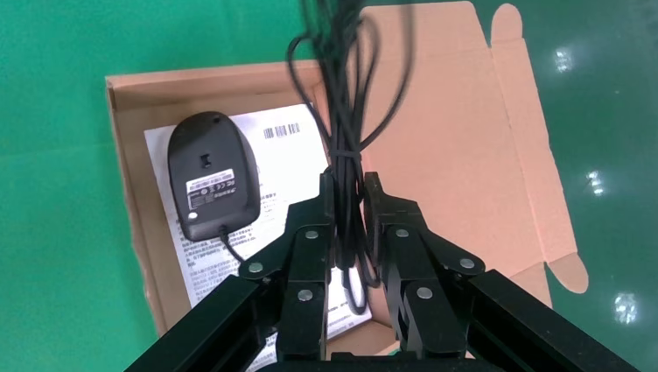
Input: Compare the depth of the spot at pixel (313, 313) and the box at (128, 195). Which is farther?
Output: Looks like the box at (128, 195).
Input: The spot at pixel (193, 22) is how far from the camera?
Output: The spot at pixel (193, 22) sits about 316 mm away.
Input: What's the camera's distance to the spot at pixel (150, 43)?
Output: 298 mm from the camera.
